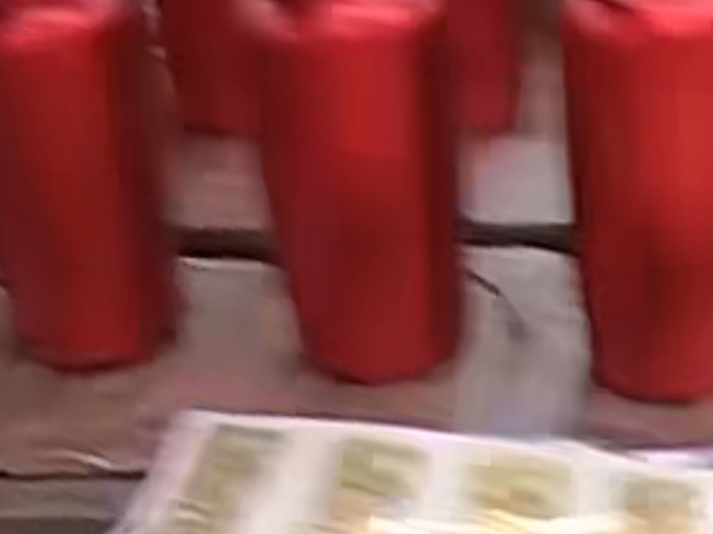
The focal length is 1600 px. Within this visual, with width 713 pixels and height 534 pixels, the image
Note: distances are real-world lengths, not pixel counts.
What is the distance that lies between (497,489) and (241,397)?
0.171 metres

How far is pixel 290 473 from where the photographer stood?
52.8 centimetres

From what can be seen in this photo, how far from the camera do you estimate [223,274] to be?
0.727m

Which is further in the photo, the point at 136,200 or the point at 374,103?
the point at 136,200

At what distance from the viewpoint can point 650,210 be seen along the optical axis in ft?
1.895

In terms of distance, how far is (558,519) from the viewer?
50.4cm

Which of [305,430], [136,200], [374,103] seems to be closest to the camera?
[305,430]

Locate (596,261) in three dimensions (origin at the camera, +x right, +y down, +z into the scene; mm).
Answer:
(93, -2, 616)

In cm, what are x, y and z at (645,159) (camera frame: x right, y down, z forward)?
(10.4, -3.9, 57.1)

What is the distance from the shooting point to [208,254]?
2.423ft

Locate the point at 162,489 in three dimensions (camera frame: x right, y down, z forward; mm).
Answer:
(-64, 73, 527)

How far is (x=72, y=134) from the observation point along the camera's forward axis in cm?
65.0

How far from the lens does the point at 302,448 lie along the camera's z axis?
53.7 cm

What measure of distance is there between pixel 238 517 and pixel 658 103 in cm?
20.7

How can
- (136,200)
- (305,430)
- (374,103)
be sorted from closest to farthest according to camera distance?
(305,430)
(374,103)
(136,200)

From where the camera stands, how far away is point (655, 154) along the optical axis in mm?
572

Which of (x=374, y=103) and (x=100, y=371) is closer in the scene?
(x=374, y=103)

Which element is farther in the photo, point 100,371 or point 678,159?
point 100,371

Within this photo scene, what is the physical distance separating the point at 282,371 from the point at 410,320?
61mm

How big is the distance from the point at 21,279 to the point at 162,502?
7.22 inches

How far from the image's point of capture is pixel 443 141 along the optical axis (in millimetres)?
637

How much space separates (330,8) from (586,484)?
0.203 metres

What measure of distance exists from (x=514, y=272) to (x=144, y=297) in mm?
173
